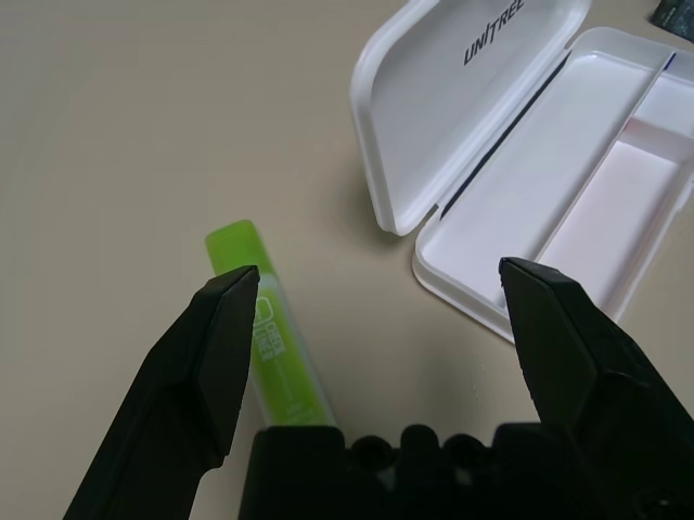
[request] Need to know the nearer one: pixel (480,416) or pixel (184,475). Use a full sentence.
[reply] Comparing pixel (480,416) and pixel (184,475), the smaller distance from the camera belongs to pixel (184,475).
[request] Is pixel (381,306) located more distant from the camera compared to pixel (204,90)? Answer yes or no.
[reply] no
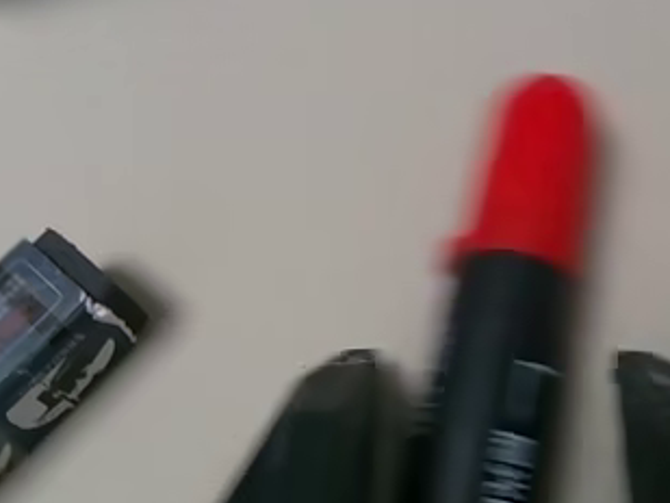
[request] Need to know the nearer one: pixel (653,360) or pixel (640,155). Use a full sentence.
[reply] Comparing pixel (653,360) and pixel (640,155), the smaller distance from the camera belongs to pixel (653,360).
